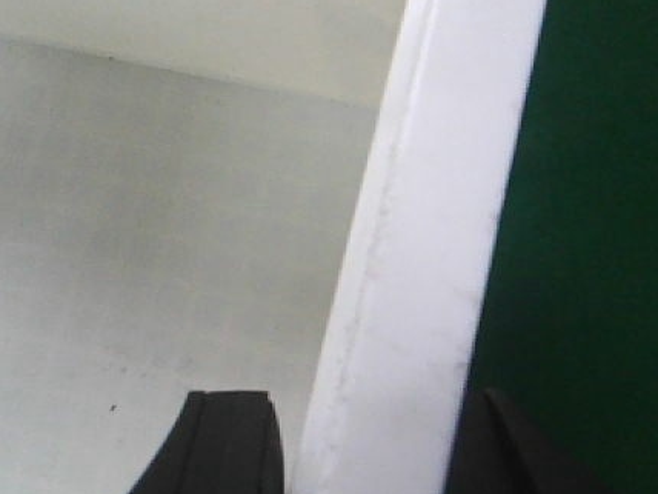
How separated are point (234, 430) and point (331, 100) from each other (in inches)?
9.51

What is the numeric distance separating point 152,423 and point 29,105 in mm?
153

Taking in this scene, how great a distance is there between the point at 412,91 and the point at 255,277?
215 mm

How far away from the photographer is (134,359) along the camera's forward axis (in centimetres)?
30.6

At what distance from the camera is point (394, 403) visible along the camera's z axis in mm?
94

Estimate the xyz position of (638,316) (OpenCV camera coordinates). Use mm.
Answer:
(142, 32, 347)

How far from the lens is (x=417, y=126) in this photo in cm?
10.2

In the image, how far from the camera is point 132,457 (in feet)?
0.945

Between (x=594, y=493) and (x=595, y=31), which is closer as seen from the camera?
(x=594, y=493)

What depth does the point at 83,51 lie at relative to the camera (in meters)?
0.341

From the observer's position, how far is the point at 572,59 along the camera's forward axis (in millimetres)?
380

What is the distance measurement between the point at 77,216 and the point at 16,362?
0.204ft

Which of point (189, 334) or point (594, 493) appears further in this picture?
point (189, 334)

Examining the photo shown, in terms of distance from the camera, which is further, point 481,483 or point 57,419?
point 57,419

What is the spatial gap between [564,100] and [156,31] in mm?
205

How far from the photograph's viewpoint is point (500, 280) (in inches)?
14.12

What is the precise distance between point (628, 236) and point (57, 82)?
0.271 metres

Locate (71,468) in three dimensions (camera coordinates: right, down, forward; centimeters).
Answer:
(-10.1, 8.7, 30.2)

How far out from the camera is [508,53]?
10.5 cm

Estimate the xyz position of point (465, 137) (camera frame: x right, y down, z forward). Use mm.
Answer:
(18, -14, 100)

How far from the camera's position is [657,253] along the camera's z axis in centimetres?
35.3
